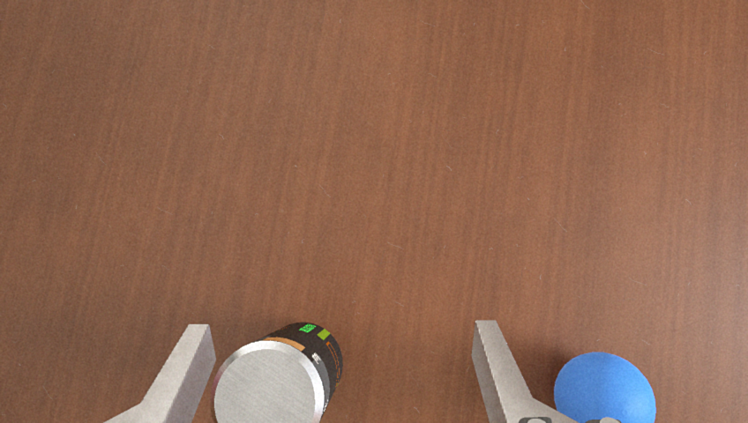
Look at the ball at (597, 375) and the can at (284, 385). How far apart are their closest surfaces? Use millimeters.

160

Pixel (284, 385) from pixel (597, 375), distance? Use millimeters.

213

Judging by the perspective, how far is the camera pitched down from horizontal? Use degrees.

82

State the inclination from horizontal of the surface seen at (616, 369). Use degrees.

50

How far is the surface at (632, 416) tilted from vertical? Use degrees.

80

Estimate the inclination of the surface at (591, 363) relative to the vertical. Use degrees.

23

